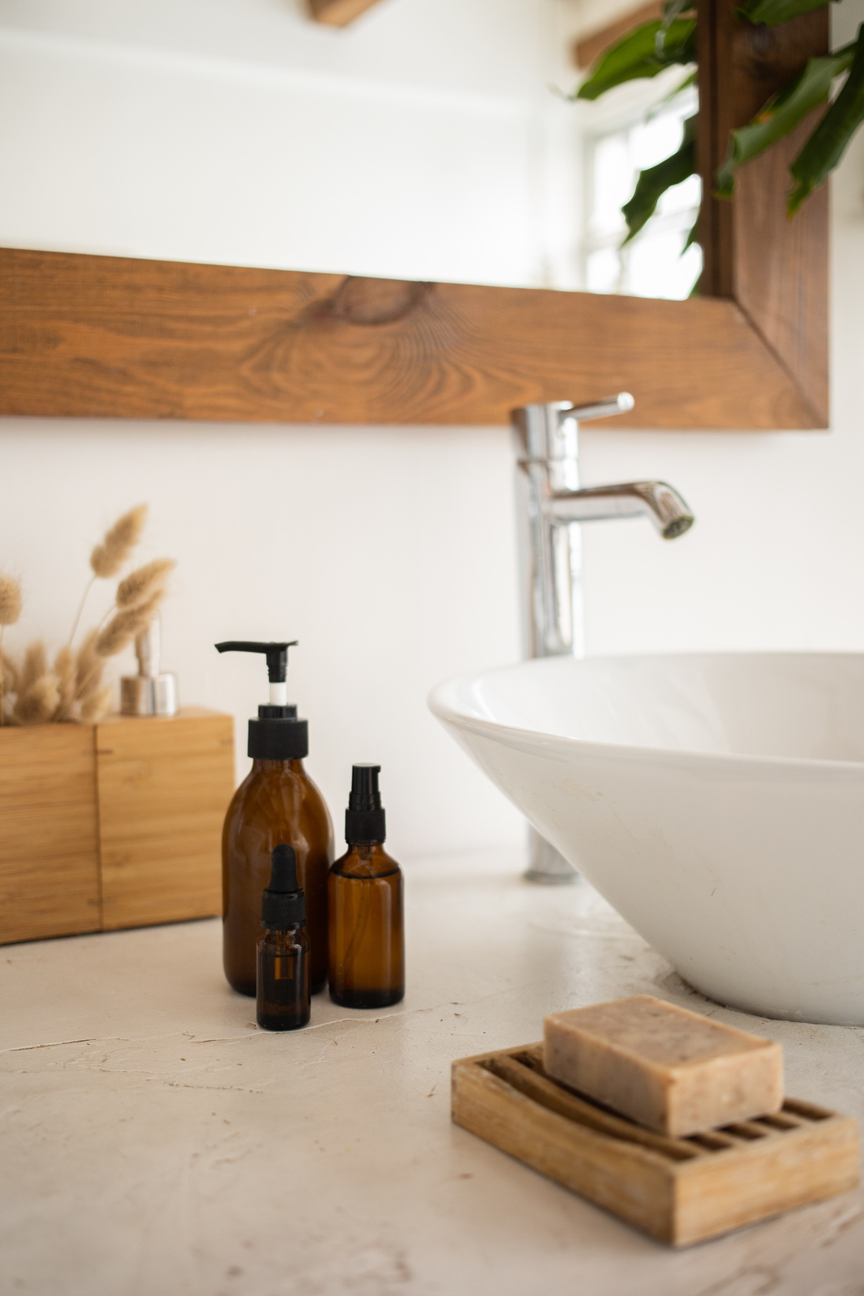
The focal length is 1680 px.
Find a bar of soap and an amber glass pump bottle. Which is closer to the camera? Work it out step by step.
Bar of soap: at (665, 1064), depth ≈ 70.4 cm
Amber glass pump bottle: at (274, 825), depth ≈ 92.4 cm
Comparison: 70.4 < 92.4
Answer: bar of soap
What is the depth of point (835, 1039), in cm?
86.2
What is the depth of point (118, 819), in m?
1.036
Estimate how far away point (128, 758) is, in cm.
103.6
